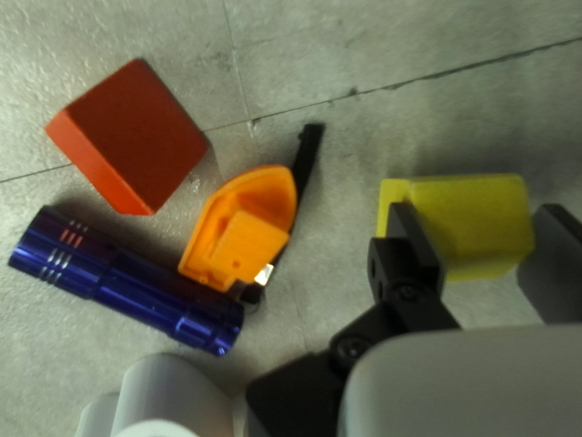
is the yellow block at [471, 220] further away than 30 centimeters from cam No
What's the depth of the point at [104, 244] in this frame? (Unit: centimeters) About 16.9 centimeters
How much distance lies between the point at [293, 57] and the yellow block at [471, 220], point to point? (Unit: centimeters) About 8.4 centimeters
Does the point at [316, 96] lie beyond 42 centimeters of the camera? No
The point at [30, 83] — depth? (Unit: centimeters) About 15.8 centimeters
What's the camera depth reading for the point at [163, 294]? (Unit: centimeters) About 17.6 centimeters
